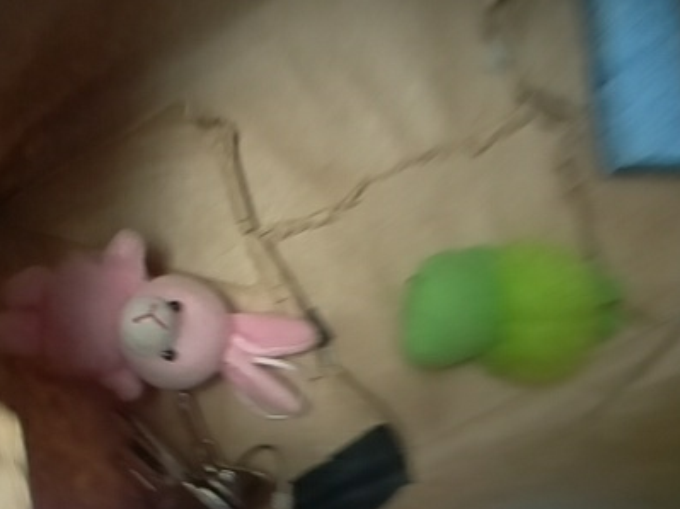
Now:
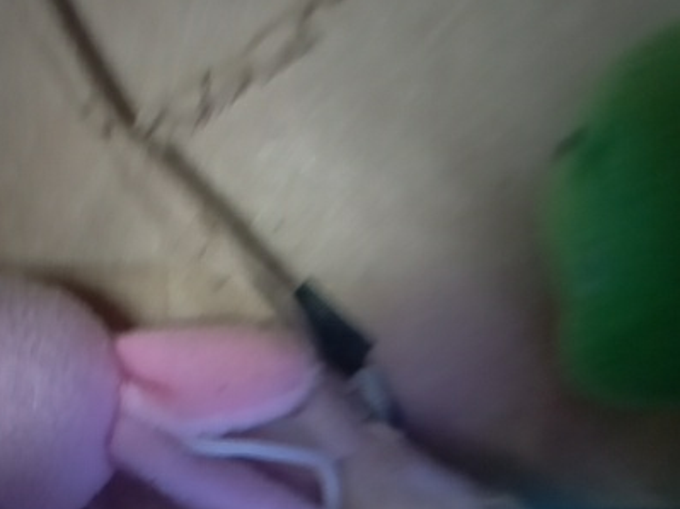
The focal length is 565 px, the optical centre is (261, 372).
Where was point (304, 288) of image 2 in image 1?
[311, 309]
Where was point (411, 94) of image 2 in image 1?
[364, 248]
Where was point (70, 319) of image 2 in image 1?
[221, 300]
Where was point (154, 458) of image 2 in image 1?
[242, 363]
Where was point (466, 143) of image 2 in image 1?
[380, 269]
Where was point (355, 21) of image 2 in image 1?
[350, 218]
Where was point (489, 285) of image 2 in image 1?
[380, 321]
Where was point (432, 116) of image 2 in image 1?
[370, 257]
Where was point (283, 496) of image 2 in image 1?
[289, 390]
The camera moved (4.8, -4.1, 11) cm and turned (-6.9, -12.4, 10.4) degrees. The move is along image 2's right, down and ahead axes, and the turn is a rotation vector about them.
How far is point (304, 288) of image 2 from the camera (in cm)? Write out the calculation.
In image 1: (311, 309)
Lens distortion: small
Corrected for the turn = (311, 309) rotated by (6.9, 12.4, -10.4) degrees = (421, 215)
Disparity in x = 421 − 304 = 117 px
Pixels from centre = 421 − 261 = 160 px
Depth = (focal length × move right − pixels from centre × move ahead) / disparity = (565 × 4.8 − 160 × 11) / 117 = (2712 − 1760) / 117 = 952 / 117 = 8.1 cm
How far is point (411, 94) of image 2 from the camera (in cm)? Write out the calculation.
In image 1: (364, 248)
Lens distortion: small
Corrected for the turn = (364, 248) rotated by (6.9, 12.4, -10.4) degrees = (470, 134)
Disparity in x = 470 − 411 = 59 px
Pixels from centre = 470 − 261 = 209 px
Depth = (focal length × move right − pixels from centre × move ahead) / disparity = (565 × 4.8 − 209 × 11) / 59 = (2712 − 2299) / 59 = 413 / 59 = 7.0 cm
